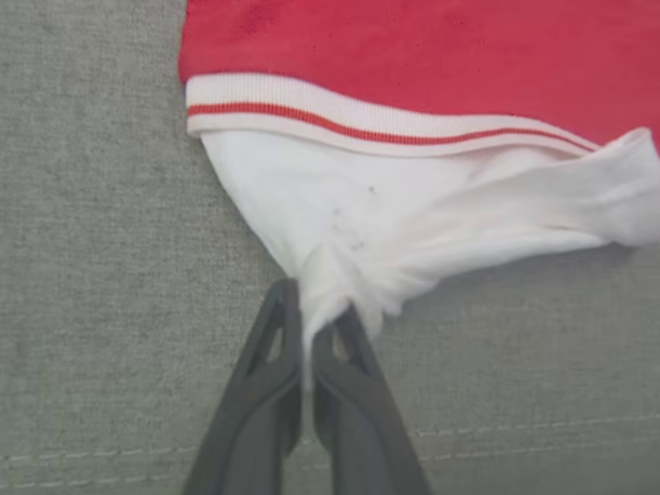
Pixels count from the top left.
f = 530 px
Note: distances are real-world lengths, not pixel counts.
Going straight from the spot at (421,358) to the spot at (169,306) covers 0.07 m.
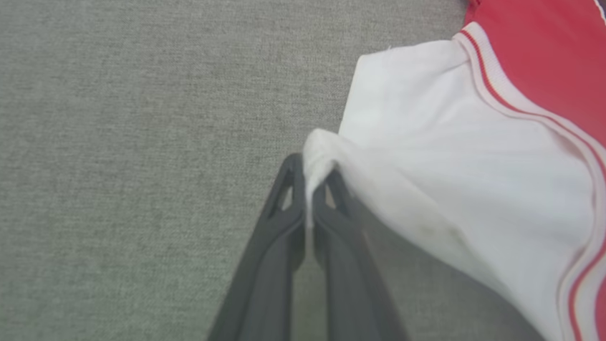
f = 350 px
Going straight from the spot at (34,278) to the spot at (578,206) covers 0.21 m.
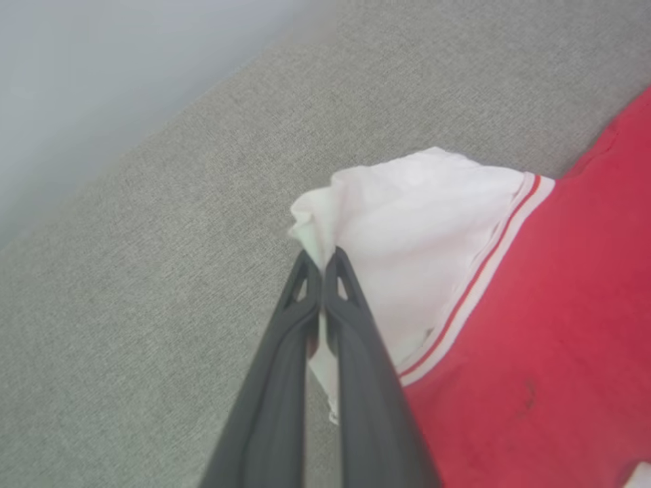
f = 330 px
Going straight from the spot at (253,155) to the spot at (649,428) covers 0.29 m.
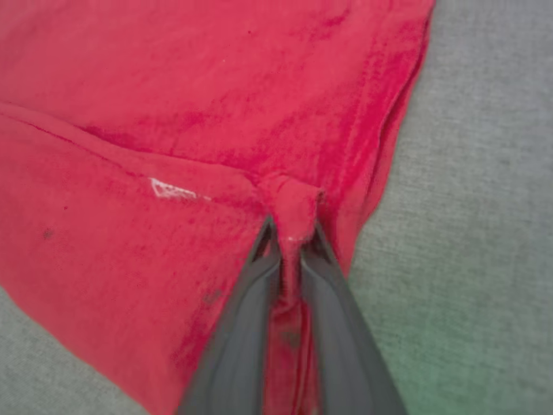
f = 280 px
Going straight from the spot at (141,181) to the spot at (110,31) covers 0.09 m.
